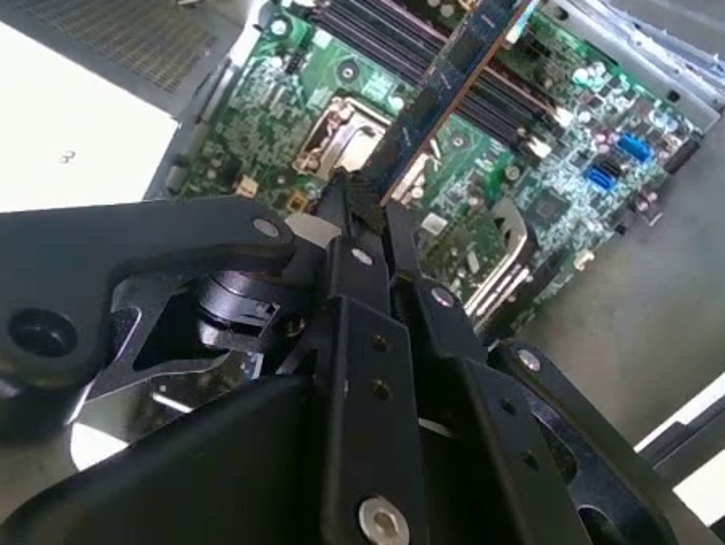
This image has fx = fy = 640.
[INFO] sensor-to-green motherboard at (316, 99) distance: 35.2 centimetres
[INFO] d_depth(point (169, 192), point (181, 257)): 29.6 centimetres
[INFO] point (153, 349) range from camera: 9.8 centimetres
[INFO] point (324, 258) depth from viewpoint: 12.1 centimetres
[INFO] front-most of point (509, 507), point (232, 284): point (509, 507)
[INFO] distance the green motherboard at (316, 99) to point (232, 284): 26.6 centimetres
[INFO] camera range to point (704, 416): 27.5 centimetres
